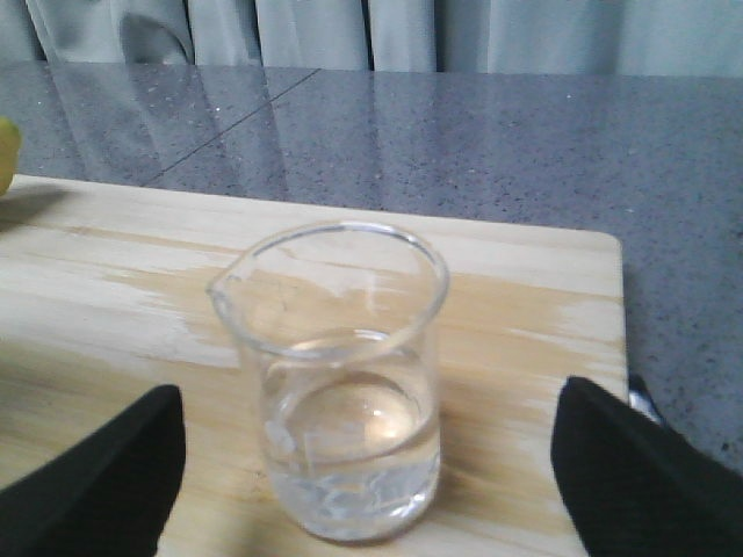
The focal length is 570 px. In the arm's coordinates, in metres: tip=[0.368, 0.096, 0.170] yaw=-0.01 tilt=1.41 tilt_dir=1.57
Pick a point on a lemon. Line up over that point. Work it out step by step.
Lemon: pixel (8, 130)
Going straight down, the gripper lands at: (382, 453)
Offset right in the image ≈ -0.176 m
Offset up in the image ≈ 0.193 m
Image right, in the arm's axes = (cos(yaw), sin(yaw)) = (cos(-0.01), sin(-0.01)) = (1.000, -0.010)
Image up, in the arm's axes = (-sin(yaw), cos(yaw)) = (0.010, 1.000)
Move = offset right · image right + offset up · image up = -0.176 · (1.000, -0.010) + 0.193 · (0.010, 1.000) = (-0.174, 0.195) m
New position = tip + move = (0.368, 0.096) + (-0.174, 0.195) = (0.194, 0.291) m
Distance to move = √((-0.174)² + 0.195²) = 0.261 m
Lined up already (within 0.02 m)? 0.261 ≥ 0.02, so no
